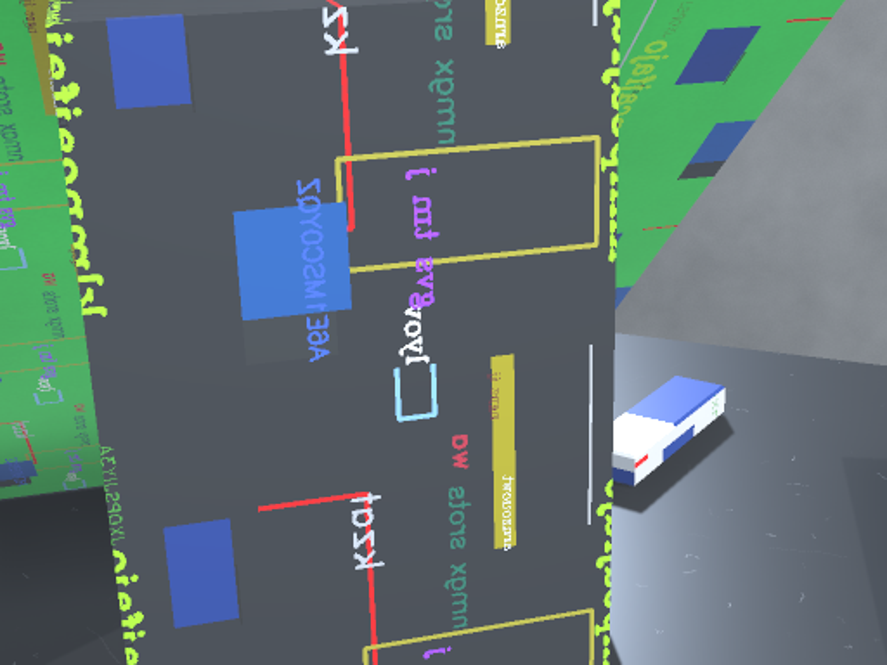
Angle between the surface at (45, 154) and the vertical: 49 degrees
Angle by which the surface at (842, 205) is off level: 90 degrees
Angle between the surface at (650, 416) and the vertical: 90 degrees
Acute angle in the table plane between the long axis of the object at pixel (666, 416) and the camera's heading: 36 degrees
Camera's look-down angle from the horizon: 20 degrees
